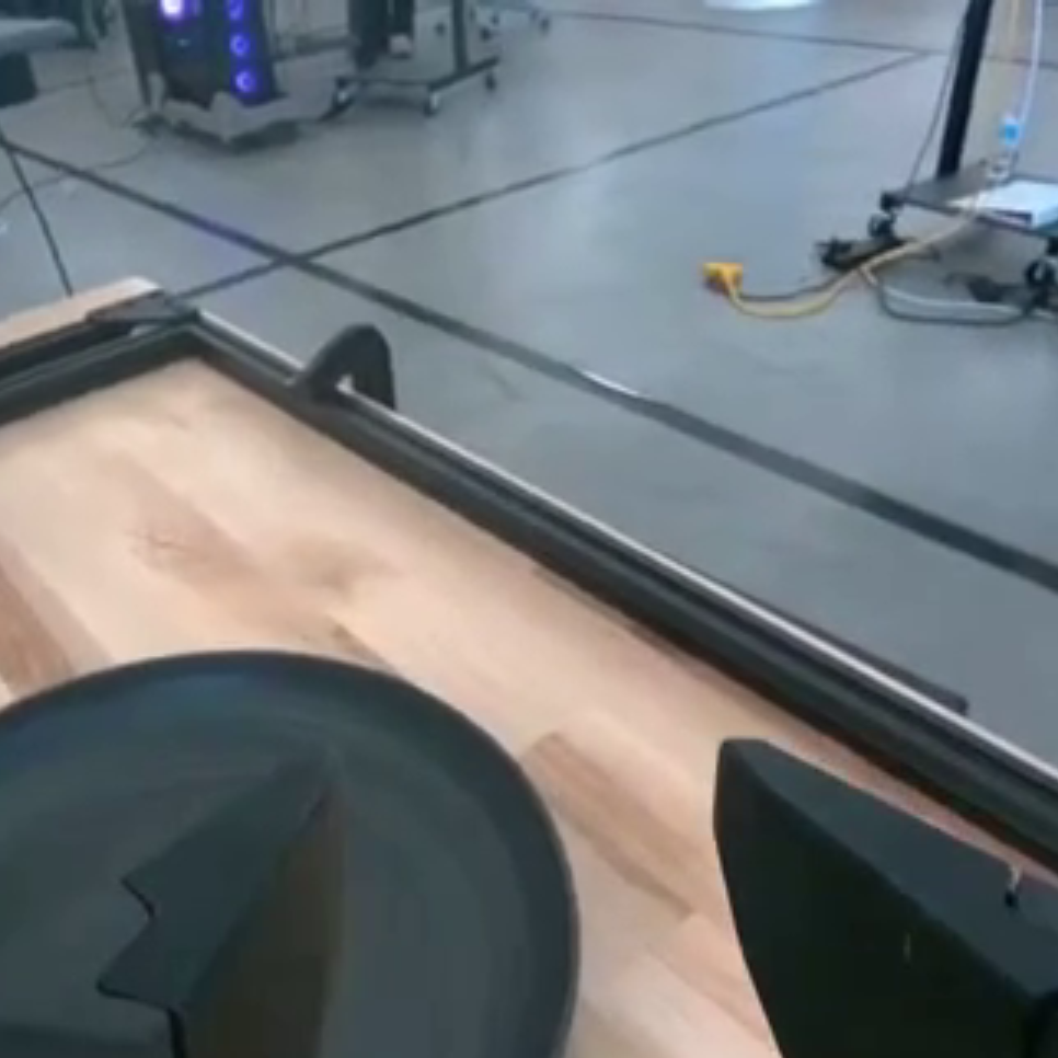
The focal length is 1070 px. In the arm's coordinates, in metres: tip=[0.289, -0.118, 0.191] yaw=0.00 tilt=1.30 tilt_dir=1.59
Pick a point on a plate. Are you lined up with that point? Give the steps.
Plate: at (34, 849)
Going straight down, the gripper lands: below the picture
Offset right in the picture ≈ -0.160 m
Offset up in the picture ≈ 0.171 m
Picture right, in the arm's axes = (cos(yaw), sin(yaw)) = (cos(0.00), sin(0.00)) = (1.000, 0.000)
Picture up, in the arm's axes = (-sin(yaw), cos(yaw)) = (0.000, 1.000)
Move = offset right × picture right + offset up × picture up = -0.160 × (1.000, 0.000) + 0.171 × (0.000, 1.000) = (-0.160, 0.171) m
Target = tip + move = (0.289, -0.118) + (-0.160, 0.171) = (0.129, 0.053) m
Distance to move = √((-0.160)² + 0.171²) = 0.234 m
Lined up (within 0.02 m)? 0.234 ≥ 0.02, so no
